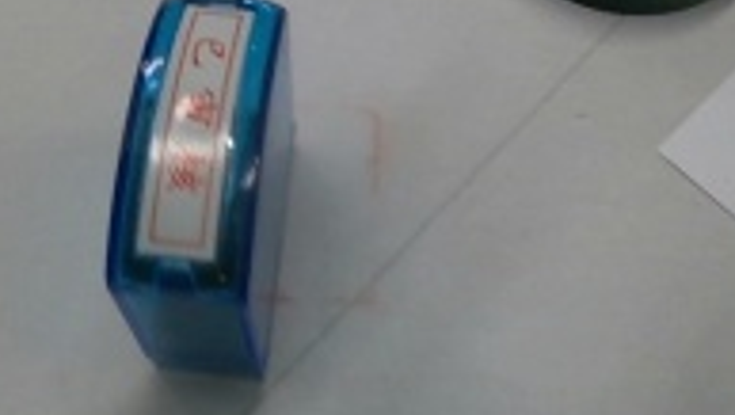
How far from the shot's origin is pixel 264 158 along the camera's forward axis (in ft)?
0.379

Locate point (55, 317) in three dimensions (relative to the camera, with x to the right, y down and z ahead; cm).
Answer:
(-6.0, 2.1, 15.5)

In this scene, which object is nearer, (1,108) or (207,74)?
(207,74)

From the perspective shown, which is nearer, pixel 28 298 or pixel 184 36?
pixel 184 36

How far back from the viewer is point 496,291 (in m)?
0.165

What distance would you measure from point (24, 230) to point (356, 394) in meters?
0.073

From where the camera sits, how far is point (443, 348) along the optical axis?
0.160 m

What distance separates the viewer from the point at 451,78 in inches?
7.15

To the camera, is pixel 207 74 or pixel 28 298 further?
pixel 28 298

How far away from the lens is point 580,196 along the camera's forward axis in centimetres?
17.4

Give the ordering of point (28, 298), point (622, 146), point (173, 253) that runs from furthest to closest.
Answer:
point (622, 146)
point (28, 298)
point (173, 253)

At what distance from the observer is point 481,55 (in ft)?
0.605

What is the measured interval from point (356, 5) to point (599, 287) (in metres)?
0.081

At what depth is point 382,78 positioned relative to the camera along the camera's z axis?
180 millimetres

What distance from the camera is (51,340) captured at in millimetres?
154

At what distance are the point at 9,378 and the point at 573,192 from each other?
0.383 feet

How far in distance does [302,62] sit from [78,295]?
68 millimetres

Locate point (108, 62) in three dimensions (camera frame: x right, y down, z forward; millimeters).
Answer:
(-57, -32, 176)

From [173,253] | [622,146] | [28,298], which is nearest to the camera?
[173,253]

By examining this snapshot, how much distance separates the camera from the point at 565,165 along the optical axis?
0.176m

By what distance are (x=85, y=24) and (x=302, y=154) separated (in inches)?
2.28

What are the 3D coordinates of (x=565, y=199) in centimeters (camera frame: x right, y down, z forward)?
(4.0, -0.2, 17.3)
